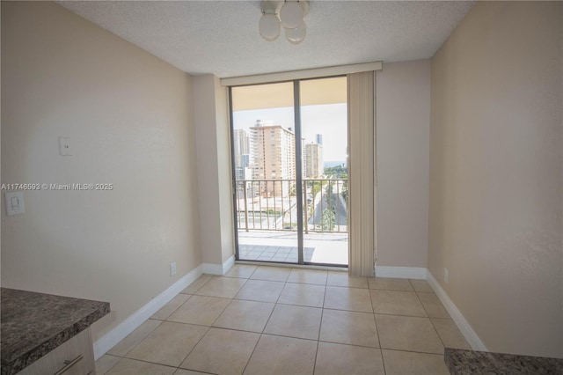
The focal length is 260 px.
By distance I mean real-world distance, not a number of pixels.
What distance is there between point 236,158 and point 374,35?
2025 mm

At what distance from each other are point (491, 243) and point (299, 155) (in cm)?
200

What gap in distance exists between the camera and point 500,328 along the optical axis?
1483mm

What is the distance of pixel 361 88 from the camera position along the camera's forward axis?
274cm

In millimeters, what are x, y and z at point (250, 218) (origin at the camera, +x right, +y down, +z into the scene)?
(-535, 535, 4434)

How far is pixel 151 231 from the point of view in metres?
2.32

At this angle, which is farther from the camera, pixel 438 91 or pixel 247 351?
pixel 438 91

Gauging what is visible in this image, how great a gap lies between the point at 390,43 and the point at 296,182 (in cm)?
167

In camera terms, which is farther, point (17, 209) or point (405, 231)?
point (405, 231)

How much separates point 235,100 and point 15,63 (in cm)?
214

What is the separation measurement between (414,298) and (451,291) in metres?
0.37

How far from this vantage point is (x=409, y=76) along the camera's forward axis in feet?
8.61

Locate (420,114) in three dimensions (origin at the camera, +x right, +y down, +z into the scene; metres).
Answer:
(1.42, -0.74, 2.63)

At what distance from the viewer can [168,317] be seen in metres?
2.26

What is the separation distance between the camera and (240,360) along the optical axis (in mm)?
1733

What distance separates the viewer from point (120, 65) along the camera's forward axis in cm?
200

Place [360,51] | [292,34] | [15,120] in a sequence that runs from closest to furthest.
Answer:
[15,120] < [292,34] < [360,51]

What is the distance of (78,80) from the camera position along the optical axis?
1.70 m

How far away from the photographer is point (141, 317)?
2.17m

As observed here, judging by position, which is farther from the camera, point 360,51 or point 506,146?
point 360,51

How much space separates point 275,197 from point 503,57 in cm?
315

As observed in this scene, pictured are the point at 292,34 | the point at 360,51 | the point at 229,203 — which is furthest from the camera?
the point at 229,203

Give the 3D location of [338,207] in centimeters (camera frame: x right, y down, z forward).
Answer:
(88, 31, 403)
